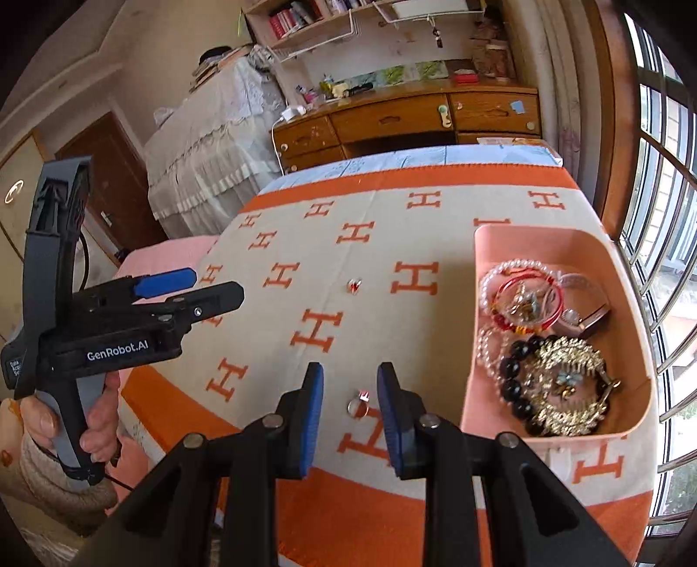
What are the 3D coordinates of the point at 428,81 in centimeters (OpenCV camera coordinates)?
(37.5, -102.8, 89.8)

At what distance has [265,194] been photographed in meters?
0.582

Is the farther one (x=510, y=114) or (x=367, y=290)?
(x=510, y=114)

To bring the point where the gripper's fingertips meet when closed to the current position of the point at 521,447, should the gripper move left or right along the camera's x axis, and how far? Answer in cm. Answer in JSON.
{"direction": "right", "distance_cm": 5.0}

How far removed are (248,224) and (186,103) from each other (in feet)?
5.305

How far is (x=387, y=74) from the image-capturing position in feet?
3.499

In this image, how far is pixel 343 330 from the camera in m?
0.246

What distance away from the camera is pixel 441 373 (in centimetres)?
18.8

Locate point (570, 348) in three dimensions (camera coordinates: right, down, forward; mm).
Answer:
(156, 34, 138)

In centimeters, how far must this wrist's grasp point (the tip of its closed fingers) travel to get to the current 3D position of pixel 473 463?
7.7

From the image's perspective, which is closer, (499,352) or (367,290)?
(499,352)

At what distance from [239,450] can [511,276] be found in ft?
0.796

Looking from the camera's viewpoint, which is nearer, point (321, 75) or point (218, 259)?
point (218, 259)

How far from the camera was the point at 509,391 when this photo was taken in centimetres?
14.4

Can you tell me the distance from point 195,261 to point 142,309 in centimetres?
83.9

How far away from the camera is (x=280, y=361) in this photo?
0.248 metres

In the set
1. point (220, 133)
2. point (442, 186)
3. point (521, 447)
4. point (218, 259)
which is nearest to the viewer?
point (521, 447)

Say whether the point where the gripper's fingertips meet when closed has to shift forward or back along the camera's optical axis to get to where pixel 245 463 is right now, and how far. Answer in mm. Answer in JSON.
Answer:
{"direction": "back", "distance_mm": 72}

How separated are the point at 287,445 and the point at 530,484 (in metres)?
0.074

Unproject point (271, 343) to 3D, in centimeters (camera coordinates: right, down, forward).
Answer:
(-8.1, 4.5, 26.7)

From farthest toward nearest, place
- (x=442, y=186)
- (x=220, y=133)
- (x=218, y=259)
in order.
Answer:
(x=220, y=133) → (x=218, y=259) → (x=442, y=186)

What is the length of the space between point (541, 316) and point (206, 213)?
1.849m

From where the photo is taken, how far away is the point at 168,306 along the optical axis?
11.9cm

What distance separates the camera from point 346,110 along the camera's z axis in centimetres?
88.7

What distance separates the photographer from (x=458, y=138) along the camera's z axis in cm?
80.7

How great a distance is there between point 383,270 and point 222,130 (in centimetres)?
142.0

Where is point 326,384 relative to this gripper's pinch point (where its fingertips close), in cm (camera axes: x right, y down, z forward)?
(-2.0, 3.3, 8.6)
